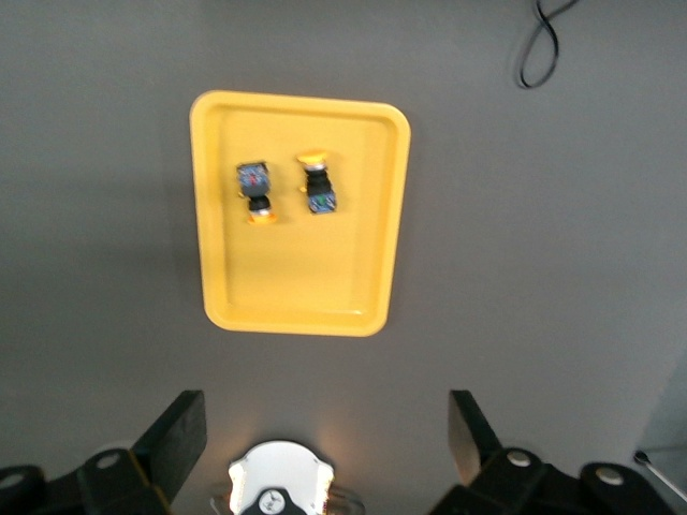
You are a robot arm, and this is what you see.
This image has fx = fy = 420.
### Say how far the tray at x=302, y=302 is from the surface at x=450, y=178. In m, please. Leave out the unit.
0.282

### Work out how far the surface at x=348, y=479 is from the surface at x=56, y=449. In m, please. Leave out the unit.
0.537

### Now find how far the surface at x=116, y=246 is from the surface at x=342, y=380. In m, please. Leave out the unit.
0.408

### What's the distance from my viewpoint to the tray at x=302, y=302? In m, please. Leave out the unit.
0.635

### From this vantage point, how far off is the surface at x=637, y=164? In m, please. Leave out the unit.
0.566

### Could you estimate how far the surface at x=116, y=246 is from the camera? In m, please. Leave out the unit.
0.591

